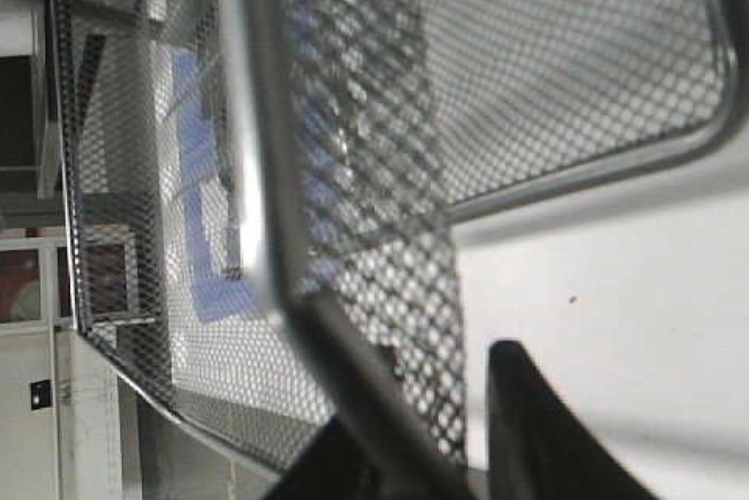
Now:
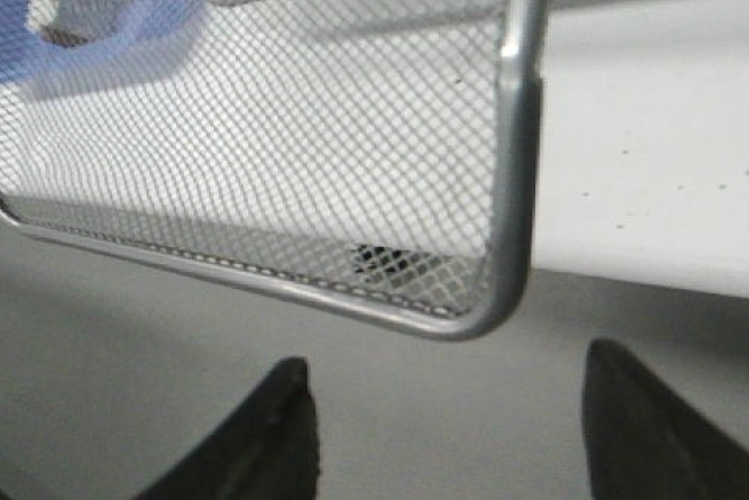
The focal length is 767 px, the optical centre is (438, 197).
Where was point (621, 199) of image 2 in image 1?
out of view
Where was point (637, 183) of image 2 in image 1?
out of view
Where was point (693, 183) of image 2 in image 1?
out of view
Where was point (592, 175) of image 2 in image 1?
[738, 384]
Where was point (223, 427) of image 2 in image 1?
on the gripper
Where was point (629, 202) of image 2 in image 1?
out of view
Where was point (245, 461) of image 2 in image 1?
on the gripper
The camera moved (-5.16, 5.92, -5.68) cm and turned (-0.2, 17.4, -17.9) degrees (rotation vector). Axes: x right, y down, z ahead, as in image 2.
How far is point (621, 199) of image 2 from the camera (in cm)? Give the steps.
Same point in image 1: out of view, so can't triangulate
Estimated depth: about 23.6 cm
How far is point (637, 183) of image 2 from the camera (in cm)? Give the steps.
Same point in image 1: out of view, so can't triangulate
Estimated depth: about 23.3 cm
